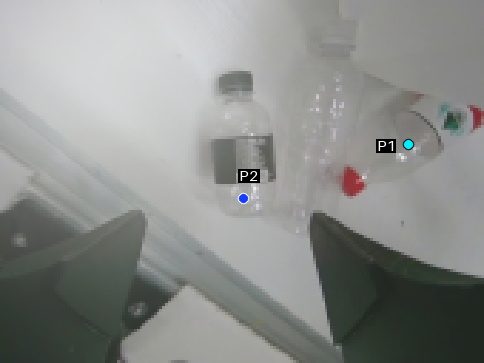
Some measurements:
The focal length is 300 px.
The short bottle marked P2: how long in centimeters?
13.6 cm

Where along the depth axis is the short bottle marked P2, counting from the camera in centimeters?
27.4 cm

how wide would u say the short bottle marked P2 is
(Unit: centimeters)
6.0 cm

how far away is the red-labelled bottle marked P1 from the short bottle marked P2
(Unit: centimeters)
18.7 cm

